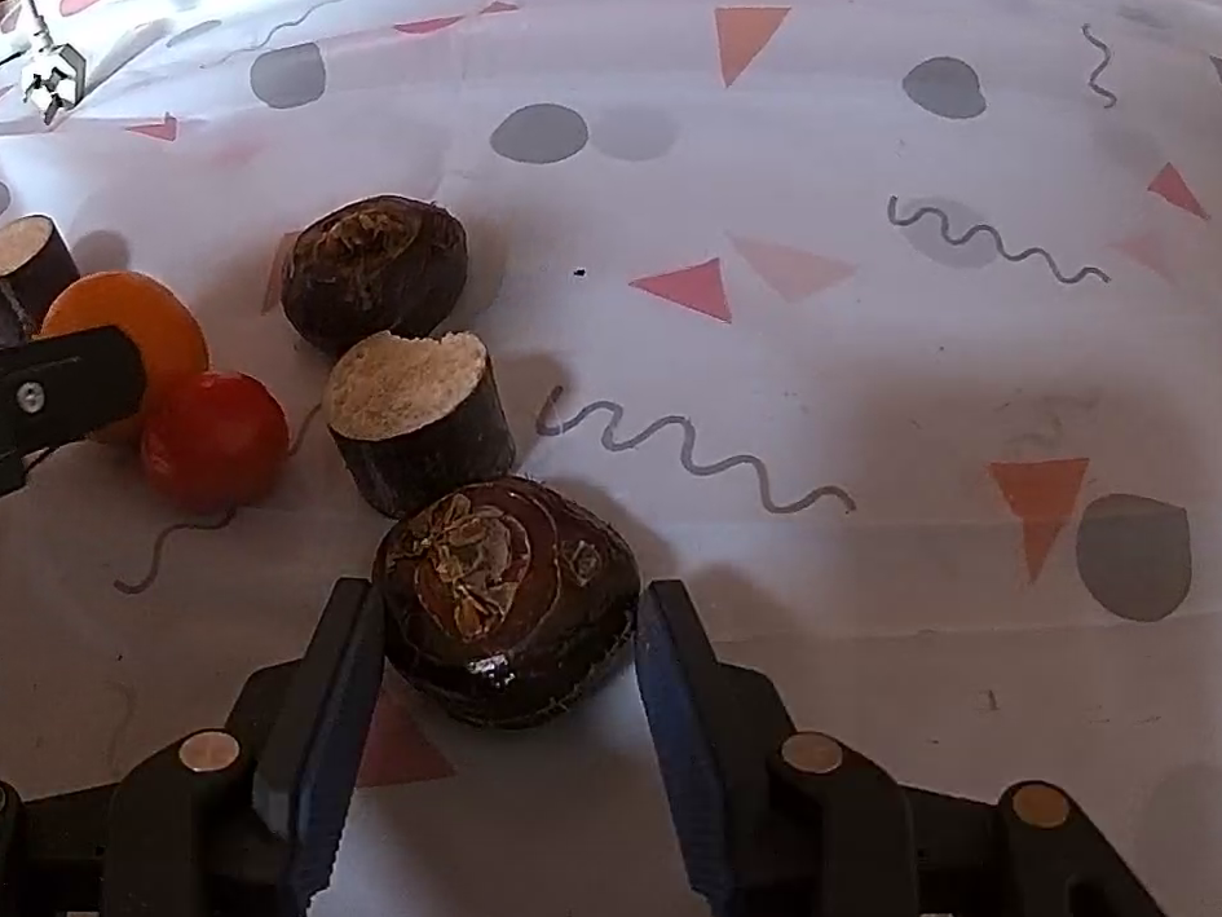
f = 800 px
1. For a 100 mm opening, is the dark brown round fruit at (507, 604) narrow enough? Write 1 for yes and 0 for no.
1
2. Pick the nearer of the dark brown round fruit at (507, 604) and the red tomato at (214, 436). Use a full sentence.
The dark brown round fruit at (507, 604) and the red tomato at (214, 436) differ in depth, and the closer of them is the dark brown round fruit.
